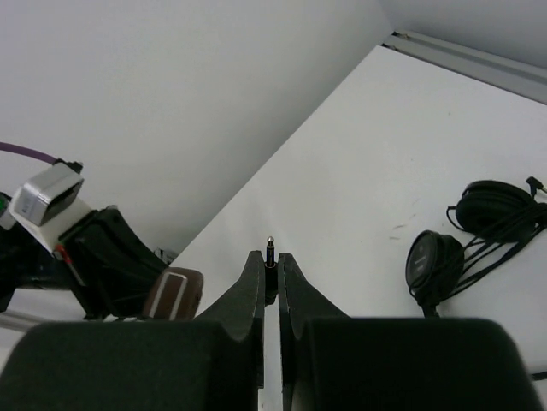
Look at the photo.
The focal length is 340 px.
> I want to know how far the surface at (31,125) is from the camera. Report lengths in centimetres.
Estimated at 64.0 centimetres.
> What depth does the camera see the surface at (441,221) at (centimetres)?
Its depth is about 40.3 centimetres.
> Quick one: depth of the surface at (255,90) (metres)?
It's roughly 0.746 metres from the lens.
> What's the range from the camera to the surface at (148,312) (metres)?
About 0.238 metres from the camera.
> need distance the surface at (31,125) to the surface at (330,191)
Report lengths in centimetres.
Just about 58.3 centimetres.
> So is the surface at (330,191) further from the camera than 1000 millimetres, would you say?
Nope.
